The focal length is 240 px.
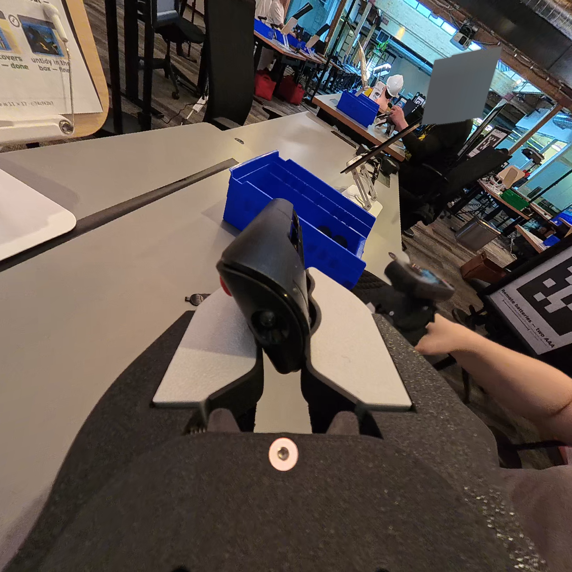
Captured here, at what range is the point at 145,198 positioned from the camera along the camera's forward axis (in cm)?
41.7

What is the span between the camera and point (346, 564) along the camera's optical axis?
37 mm

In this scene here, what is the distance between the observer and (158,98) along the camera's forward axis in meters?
2.322

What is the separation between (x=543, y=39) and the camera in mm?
3920

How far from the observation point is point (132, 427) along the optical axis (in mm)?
57

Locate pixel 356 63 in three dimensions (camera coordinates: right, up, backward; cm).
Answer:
(144.7, 454.2, -490.8)

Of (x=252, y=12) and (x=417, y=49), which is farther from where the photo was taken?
(x=417, y=49)

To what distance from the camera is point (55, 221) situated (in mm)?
313

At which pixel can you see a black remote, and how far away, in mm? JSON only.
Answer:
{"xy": [272, 297], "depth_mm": 64}

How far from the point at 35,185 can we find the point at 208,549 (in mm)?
489

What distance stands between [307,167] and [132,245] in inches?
30.71

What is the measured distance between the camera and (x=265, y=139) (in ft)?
3.099

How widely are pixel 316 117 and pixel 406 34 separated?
5634mm

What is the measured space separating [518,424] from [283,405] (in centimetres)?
221.3

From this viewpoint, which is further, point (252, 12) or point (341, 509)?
point (252, 12)

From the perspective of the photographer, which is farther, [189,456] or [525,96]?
[525,96]

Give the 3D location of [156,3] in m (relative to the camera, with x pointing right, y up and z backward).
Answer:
(-0.316, 0.689, -0.585)

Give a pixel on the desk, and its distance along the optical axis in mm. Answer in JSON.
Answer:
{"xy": [130, 266], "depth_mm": 325}

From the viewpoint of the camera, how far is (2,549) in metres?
0.159
